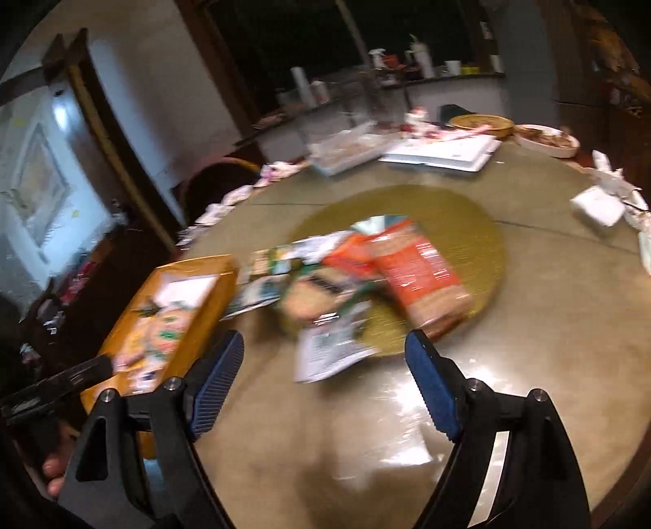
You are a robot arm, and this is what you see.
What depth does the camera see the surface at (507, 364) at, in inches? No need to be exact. Its depth is about 7 in.
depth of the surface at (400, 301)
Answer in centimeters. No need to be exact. Estimated at 21 cm.
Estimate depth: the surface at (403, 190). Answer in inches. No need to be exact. Estimated at 16 in.
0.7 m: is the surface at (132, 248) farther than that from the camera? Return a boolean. True
